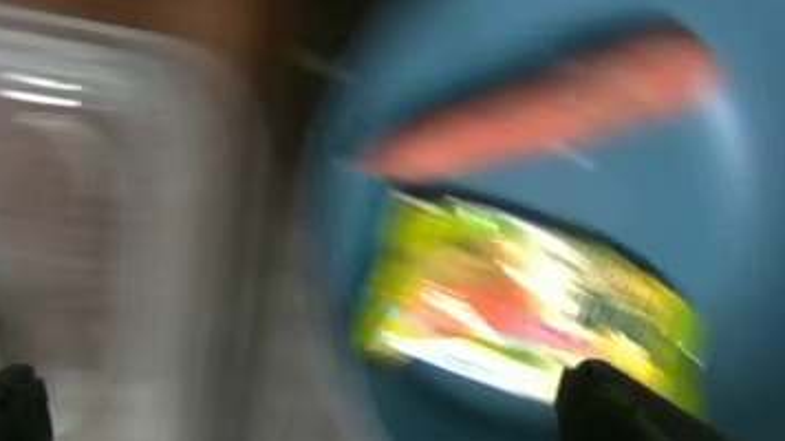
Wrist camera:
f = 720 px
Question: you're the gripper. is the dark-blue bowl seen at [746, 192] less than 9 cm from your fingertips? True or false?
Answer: false

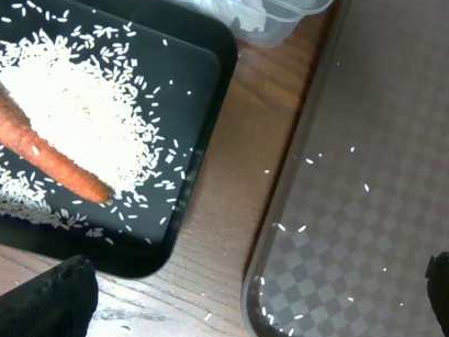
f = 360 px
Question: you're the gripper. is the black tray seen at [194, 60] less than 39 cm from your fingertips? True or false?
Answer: true

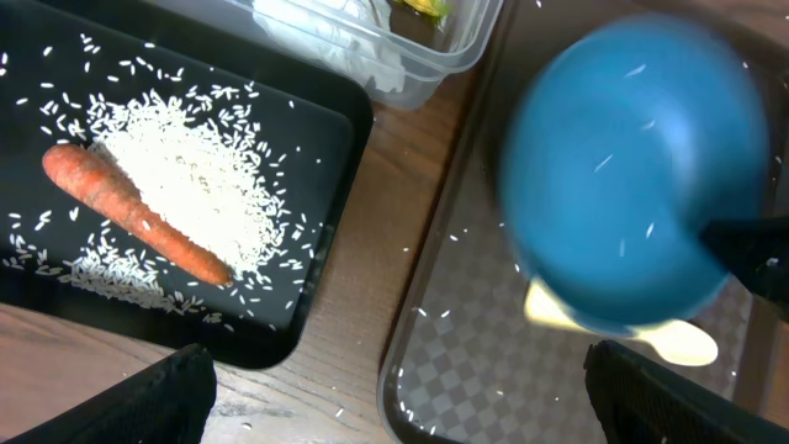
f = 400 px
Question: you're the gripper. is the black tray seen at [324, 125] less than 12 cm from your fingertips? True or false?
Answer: false

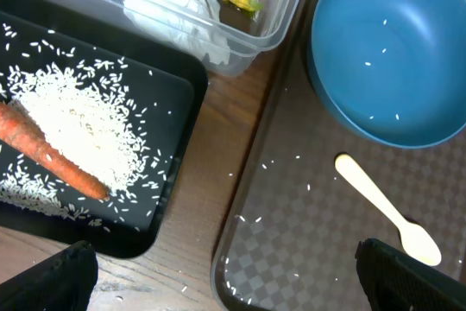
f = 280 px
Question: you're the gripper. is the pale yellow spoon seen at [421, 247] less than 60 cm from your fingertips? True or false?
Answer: true

